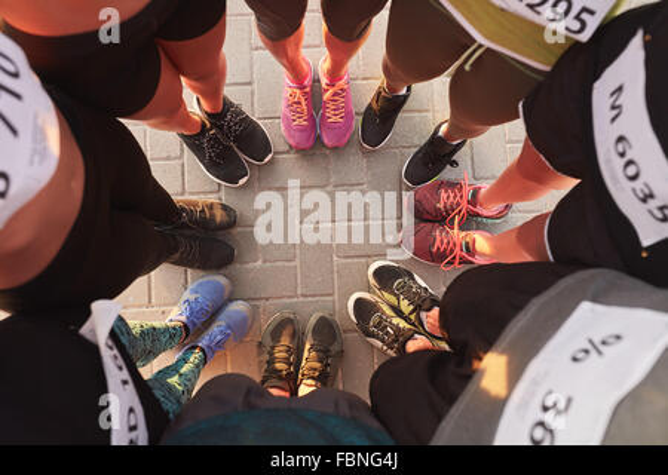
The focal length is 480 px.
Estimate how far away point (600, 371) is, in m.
0.59
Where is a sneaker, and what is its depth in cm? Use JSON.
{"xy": [453, 202], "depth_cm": 129.8}
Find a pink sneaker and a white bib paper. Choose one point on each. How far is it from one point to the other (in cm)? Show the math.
Pink sneaker: pixel (336, 112), depth: about 127.4 cm
White bib paper: pixel (116, 377), depth: about 64.9 cm
Gap in the image plane: about 60.9 cm
Depth gap = 127.4 - 64.9 = 62.5 cm
Total distance = sqrt(gap in the image plane^2 + depth gap^2) = sqrt(60.9^2 + 62.5^2) = 87.3 cm
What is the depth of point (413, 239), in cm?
131.0
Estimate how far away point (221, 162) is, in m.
1.27
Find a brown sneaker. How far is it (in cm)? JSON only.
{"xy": [281, 352], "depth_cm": 119.8}
